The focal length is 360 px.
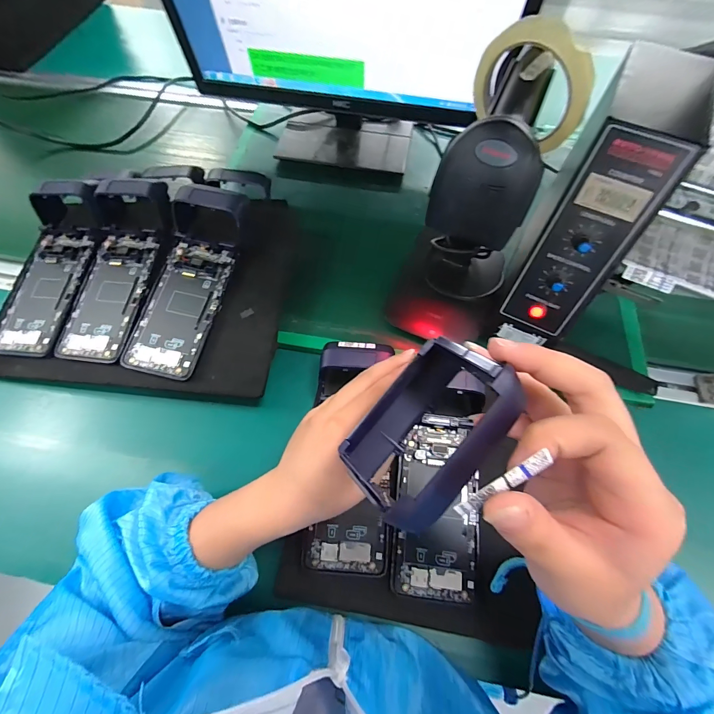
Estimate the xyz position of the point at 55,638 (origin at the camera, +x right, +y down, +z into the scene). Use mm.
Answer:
(-186, 174, 221)

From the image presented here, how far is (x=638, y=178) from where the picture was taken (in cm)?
27.6

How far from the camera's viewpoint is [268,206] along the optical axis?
484mm

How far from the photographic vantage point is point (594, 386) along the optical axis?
0.140 metres

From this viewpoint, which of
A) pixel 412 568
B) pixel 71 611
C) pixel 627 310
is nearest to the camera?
pixel 71 611

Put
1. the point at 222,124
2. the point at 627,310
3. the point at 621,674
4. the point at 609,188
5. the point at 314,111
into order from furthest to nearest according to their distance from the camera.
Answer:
the point at 222,124 > the point at 314,111 > the point at 627,310 > the point at 609,188 > the point at 621,674

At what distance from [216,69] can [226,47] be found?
0.125ft

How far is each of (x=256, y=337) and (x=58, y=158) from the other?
22.05 inches

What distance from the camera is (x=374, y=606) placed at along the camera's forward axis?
13.77 inches

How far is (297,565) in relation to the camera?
0.350 m

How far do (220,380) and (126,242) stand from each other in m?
0.214

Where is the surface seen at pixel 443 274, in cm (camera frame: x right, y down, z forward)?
(10.9, -10.4, 45.2)

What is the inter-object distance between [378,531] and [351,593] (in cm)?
7.3

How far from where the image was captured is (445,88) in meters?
0.457

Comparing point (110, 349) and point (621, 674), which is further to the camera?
point (110, 349)

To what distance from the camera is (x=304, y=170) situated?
589mm

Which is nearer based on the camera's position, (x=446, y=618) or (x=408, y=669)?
(x=408, y=669)

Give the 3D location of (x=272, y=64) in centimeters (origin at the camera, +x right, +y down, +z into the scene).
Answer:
(-11.5, -40.0, 48.9)

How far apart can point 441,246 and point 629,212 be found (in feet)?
0.599

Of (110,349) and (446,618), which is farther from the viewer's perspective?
(110,349)

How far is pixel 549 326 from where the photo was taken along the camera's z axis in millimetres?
366

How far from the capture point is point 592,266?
0.324 m

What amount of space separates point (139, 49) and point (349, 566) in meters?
1.284
